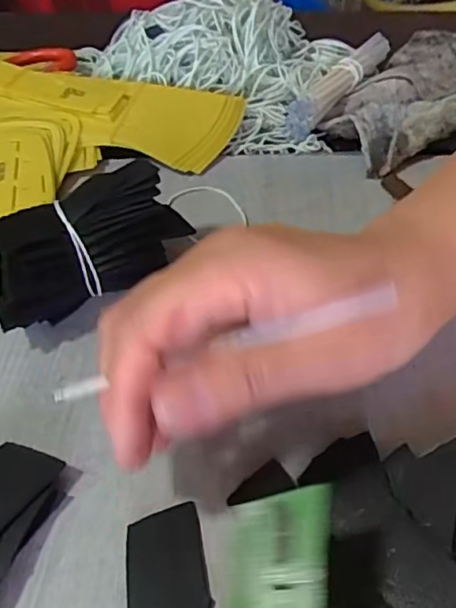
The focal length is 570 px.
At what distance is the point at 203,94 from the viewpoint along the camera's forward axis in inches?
16.59

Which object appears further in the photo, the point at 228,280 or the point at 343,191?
the point at 343,191

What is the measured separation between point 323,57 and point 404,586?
1.330ft

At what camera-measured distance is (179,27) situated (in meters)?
0.452

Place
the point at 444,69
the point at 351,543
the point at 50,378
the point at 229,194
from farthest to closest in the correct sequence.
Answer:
the point at 444,69, the point at 229,194, the point at 50,378, the point at 351,543

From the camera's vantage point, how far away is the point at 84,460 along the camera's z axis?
0.756 ft

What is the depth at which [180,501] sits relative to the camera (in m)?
0.215

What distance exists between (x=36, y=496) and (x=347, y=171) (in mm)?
274

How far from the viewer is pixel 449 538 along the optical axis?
0.191m

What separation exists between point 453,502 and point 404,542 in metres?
0.023

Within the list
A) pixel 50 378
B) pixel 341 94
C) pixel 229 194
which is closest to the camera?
pixel 50 378

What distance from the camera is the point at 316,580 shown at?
0.160m

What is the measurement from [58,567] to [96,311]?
0.130 meters

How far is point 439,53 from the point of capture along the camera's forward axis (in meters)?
0.494

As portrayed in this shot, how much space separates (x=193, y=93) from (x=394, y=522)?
1.069ft

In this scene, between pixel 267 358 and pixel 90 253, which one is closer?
pixel 267 358

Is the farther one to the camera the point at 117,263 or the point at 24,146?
the point at 24,146

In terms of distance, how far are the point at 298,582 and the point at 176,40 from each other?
39.8 centimetres

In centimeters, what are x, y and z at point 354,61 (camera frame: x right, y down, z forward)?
(9.1, -17.6, 44.2)

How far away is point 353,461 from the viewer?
0.728ft

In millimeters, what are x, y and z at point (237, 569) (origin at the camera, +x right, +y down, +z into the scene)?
(3, 80, 166)

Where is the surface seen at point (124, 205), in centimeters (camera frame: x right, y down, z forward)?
(-5.0, -4.7, 27.9)

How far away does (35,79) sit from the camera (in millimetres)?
425
